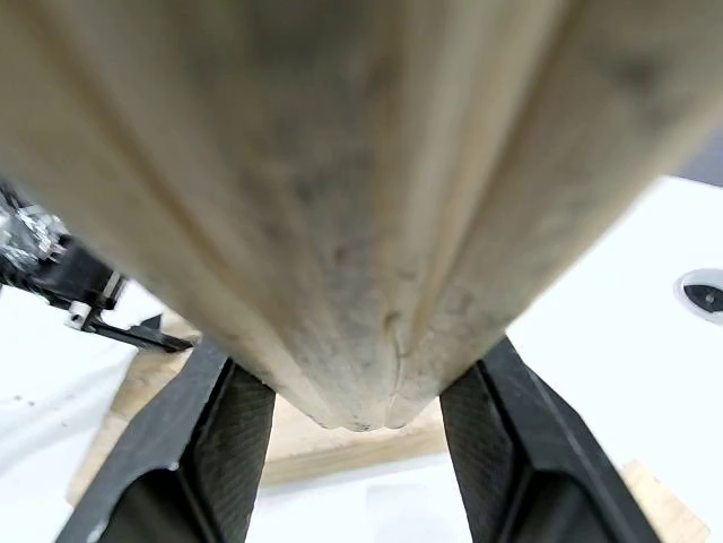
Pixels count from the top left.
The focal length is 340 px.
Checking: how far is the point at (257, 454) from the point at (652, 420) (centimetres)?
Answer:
Just about 21.9 cm.
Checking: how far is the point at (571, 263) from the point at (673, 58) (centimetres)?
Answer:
Just about 2.5 cm.
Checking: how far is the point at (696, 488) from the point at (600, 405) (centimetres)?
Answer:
Just about 5.3 cm.
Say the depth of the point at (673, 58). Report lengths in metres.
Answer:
About 0.030 m.
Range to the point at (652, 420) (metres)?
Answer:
0.188 m, roughly.
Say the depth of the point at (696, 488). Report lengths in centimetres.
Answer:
I'd say 16.1 cm.
